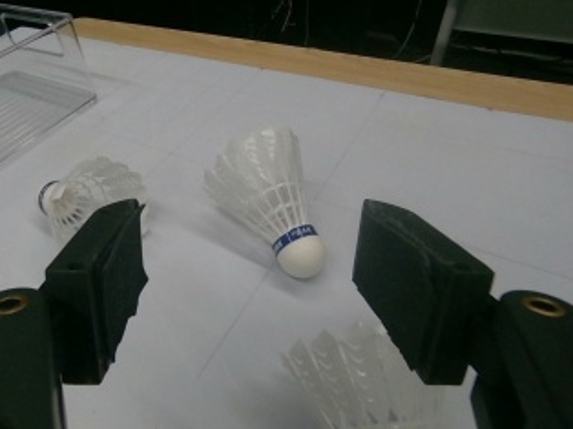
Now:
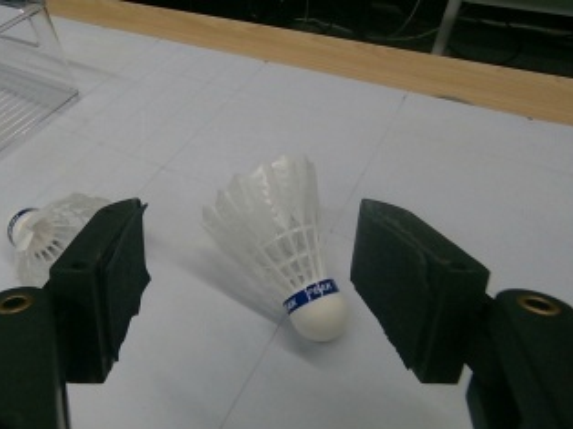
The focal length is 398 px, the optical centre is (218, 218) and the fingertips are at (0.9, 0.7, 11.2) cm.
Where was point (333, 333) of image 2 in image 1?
[313, 270]
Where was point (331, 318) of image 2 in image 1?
[311, 257]
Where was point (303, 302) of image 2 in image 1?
[287, 242]
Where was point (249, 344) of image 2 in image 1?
[243, 284]
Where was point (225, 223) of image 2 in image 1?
[223, 182]
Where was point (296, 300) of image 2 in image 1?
[281, 241]
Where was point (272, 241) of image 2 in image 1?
[261, 194]
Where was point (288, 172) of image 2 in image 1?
[275, 139]
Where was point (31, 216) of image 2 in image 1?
[58, 186]
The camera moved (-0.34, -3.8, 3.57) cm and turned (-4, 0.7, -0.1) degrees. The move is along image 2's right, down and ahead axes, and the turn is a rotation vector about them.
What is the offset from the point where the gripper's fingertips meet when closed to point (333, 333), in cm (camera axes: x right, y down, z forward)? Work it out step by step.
In image 1: (313, 270)
Lens distortion: small
With the camera's turn undone = (313, 270) rotated by (4, -0.7, 0.1) degrees = (307, 242)
Disparity in y = 242 − 333 = -91 px
Pixels from centre = 242 − 218 = 24 px
Depth = (focal length × move down − pixels from centre × move ahead) ÷ disparity = (398 × (-3.8) − 24 × 3.57) ÷ (-91) = (-1512.4 − 85.68) ÷ (-91) = -1598.08 ÷ (-91) = 17.6 cm
Right of the camera = (x − centre x) × depth ÷ focal length = (333 − 218) × 17.6 ÷ 398 = 5.1 cm
Down from the camera = (y − centre y) × depth ÷ focal length = (333 − 218) × 17.6 ÷ 398 = 5.1 cm
Offset = (right, down, depth) − fingertips = (5.1, 5.1, 17.6) − (0.9, 0.7, 11.2) = (4.2, 4.4, 6.4) cm
Would the fingertips close on that exact spot? no
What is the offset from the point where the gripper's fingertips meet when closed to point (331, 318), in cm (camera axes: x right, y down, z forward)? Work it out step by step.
In image 1: (311, 257)
Lens distortion: small
With the camera's turn undone = (311, 257) rotated by (4, -0.7, 0.1) degrees = (305, 229)
Disparity in y = 229 − 318 = -89 px
Pixels from centre = 229 − 218 = 11 px
Depth = (focal length × move down − pixels from centre × move ahead) ÷ disparity = (398 × (-3.8) − 11 × 3.57) ÷ (-89) = (-1512.4 − 39.27) ÷ (-89) = -1551.67 ÷ (-89) = 17.4 cm
Right of the camera = (x − centre x) × depth ÷ focal length = (331 − 218) × 17.4 ÷ 398 = 4.9 cm
Down from the camera = (y − centre y) × depth ÷ focal length = (318 − 218) × 17.4 ÷ 398 = 4.4 cm
Offset = (right, down, depth) − fingertips = (4.9, 4.4, 17.4) − (0.9, 0.7, 11.2) = (4.0, 3.7, 6.2) cm
Would the fingertips close on that exact spot? no
